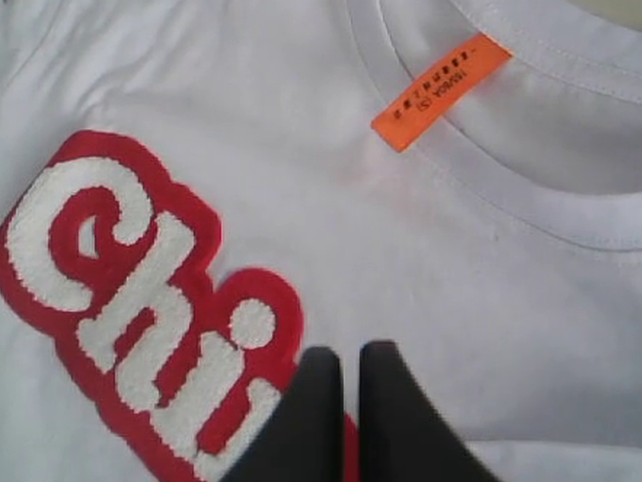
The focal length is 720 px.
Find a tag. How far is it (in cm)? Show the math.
Location: (475, 58)
Edge pixels: (425, 71), (453, 104)
Size in the image = sqrt((453 - 425)**2 + (104 - 71)**2) = 43 px
Real size ~ 1.5 cm
Depth = focal length * real size / size in the image = 720 * 1.5 / 43 = 25.1 cm
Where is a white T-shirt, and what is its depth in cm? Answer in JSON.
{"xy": [146, 197], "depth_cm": 29.0}
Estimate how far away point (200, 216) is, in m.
0.280
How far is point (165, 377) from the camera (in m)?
0.270
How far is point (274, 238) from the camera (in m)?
0.265
